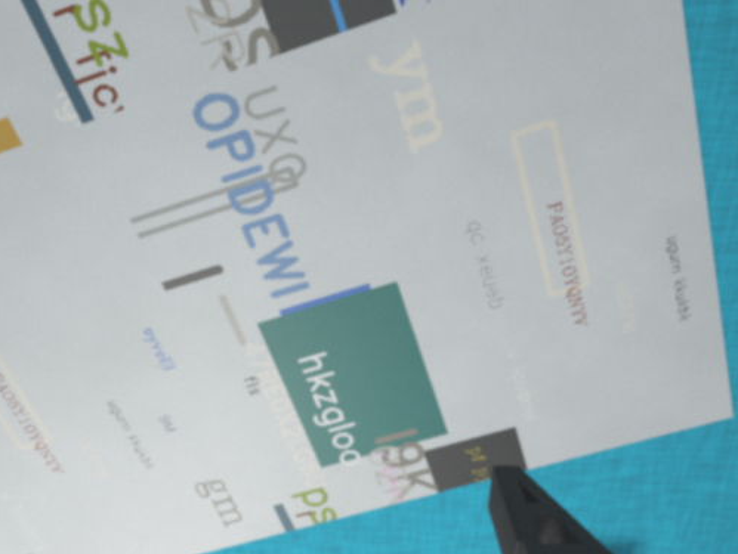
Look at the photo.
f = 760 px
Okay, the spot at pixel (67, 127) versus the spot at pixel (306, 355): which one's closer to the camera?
The spot at pixel (67, 127).

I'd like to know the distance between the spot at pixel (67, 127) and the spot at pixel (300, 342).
Around 95 mm.

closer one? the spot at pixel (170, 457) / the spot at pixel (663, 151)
The spot at pixel (663, 151).

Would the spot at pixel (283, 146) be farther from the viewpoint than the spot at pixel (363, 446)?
No.

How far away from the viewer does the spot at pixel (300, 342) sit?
Around 242 mm.

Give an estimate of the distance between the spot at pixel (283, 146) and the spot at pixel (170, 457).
Around 119 mm.

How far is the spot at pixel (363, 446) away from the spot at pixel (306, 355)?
Around 42 mm.

